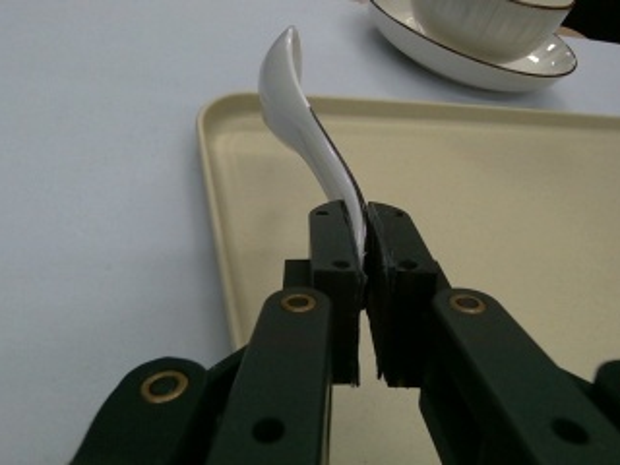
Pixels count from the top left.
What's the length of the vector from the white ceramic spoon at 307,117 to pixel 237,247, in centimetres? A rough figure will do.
6 cm or so.

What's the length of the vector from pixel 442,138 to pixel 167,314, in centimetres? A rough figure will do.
19 cm or so.

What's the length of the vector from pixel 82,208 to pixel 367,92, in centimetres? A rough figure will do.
19 cm or so.

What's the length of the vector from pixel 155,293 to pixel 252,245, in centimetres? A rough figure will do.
4 cm or so.

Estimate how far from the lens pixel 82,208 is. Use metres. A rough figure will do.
0.17 m from the camera.

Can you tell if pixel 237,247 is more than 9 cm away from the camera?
Yes.

